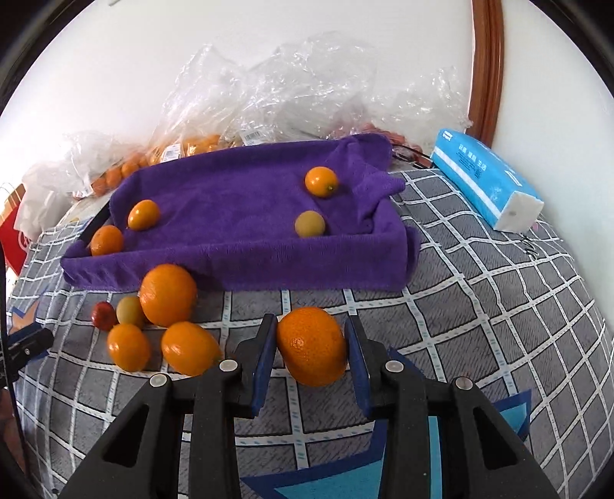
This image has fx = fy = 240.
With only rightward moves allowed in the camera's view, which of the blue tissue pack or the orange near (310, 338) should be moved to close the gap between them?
the orange
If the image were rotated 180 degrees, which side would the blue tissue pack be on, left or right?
left
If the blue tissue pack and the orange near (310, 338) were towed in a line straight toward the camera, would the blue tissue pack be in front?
no
